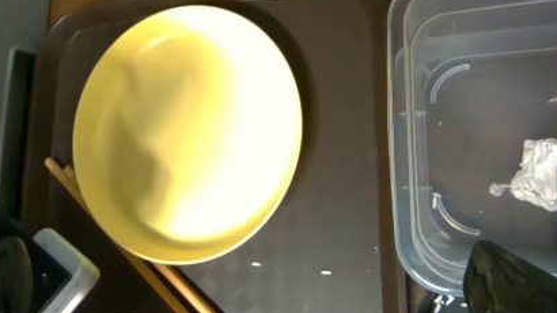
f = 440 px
<question>Still short of the yellow plate at (x=189, y=123) after the jaws advance 150 mm straight ahead? Answer yes or no.</question>
<answer>yes</answer>
<question>gripper to the yellow plate at (x=189, y=123): go left or go right?</question>
<answer>left</answer>
